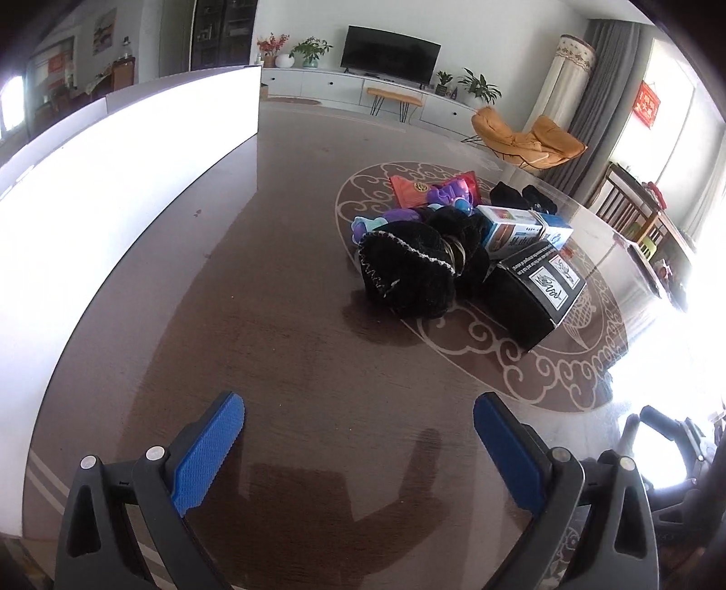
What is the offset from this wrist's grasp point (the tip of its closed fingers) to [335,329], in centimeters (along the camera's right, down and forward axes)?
(-1.1, -2.8, 1.5)

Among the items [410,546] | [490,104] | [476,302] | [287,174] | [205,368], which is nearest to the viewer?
[410,546]

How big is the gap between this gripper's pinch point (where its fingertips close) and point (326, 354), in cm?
2.2

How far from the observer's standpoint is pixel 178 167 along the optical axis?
6.90 inches

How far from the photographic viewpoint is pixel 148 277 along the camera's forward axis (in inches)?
5.51

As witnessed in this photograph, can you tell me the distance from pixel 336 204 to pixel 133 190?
161mm

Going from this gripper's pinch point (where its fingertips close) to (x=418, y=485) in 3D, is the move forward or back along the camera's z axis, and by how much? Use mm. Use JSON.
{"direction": "back", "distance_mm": 25}

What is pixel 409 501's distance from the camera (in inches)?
3.96

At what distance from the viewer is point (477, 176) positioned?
33.6 centimetres

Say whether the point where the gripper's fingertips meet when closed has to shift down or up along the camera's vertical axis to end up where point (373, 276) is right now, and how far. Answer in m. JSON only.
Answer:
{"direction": "up", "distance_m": 0.055}

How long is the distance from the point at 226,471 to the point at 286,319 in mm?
82

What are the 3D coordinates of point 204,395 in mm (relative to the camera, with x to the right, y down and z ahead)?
(-70, 36, 111)

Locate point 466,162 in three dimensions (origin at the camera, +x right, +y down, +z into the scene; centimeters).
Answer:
(17.1, -24.0, 36.5)

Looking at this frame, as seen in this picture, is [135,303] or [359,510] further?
[135,303]

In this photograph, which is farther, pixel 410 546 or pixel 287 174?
pixel 287 174

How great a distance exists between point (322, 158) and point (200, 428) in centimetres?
28.2

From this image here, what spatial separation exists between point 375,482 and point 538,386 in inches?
4.66

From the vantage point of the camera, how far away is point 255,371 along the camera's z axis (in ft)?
0.405

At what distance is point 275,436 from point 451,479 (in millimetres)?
82

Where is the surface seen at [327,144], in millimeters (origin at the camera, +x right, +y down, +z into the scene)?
(-36, -213, 298)

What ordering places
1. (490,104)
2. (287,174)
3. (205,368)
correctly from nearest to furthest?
(205,368) → (287,174) → (490,104)

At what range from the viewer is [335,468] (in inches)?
4.14

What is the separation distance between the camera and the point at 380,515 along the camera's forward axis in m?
0.095

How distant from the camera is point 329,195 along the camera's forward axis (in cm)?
22.0

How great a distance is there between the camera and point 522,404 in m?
0.137

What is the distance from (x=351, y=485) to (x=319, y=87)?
10.356ft
